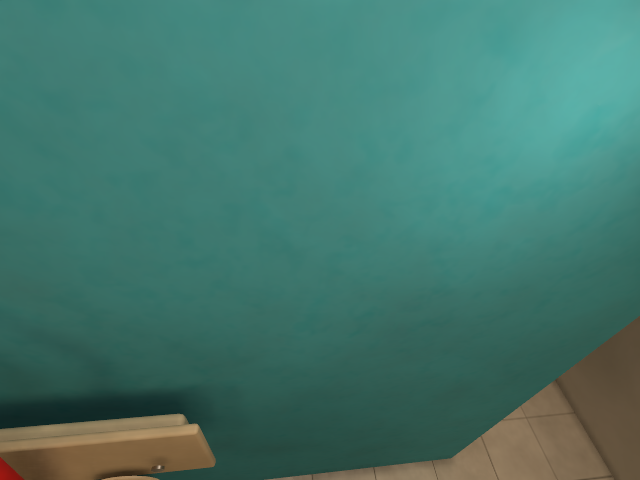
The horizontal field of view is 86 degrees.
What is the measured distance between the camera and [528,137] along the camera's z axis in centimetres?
42.7

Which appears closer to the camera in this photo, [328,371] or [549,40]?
[549,40]

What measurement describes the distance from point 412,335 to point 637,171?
18.86 inches

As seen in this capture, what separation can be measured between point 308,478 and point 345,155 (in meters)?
1.702

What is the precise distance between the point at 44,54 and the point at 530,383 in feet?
4.353

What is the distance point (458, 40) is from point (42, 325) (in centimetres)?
74.1

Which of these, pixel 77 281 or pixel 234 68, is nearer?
pixel 234 68

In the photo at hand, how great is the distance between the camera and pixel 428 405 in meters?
1.105

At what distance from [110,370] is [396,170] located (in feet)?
2.312

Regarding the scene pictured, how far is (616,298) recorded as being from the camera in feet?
2.441

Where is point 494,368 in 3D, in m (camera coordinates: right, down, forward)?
(0.481, 0.354, 0.947)

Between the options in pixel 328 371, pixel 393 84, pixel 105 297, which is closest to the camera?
pixel 393 84

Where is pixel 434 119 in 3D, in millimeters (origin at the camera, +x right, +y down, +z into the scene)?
(132, -139, 396)

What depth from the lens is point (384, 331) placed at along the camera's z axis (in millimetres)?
732

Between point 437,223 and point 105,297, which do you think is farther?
point 105,297

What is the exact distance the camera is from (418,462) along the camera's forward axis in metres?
1.688

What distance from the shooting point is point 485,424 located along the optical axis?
1.341 metres

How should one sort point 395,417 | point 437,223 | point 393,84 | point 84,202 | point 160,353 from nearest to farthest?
1. point 393,84
2. point 84,202
3. point 437,223
4. point 160,353
5. point 395,417

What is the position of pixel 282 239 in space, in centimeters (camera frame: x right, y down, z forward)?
(-5.5, -0.1, 50.5)

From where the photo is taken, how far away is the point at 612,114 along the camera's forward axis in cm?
41.8

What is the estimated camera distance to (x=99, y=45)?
308 millimetres

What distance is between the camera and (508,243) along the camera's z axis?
1.870 ft

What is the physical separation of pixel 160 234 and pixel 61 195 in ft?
0.387
